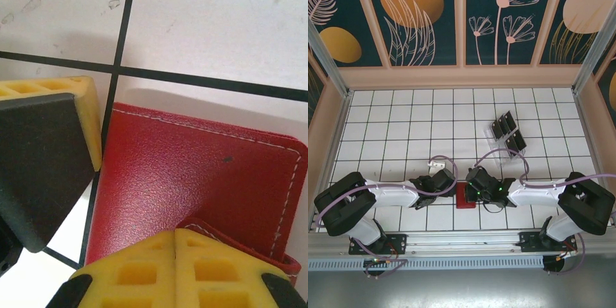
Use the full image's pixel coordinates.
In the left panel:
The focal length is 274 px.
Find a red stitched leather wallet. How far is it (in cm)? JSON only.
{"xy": [197, 177], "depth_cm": 10.2}
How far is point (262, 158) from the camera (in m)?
0.091
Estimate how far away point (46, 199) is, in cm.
9.1
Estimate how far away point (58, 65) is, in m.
0.143
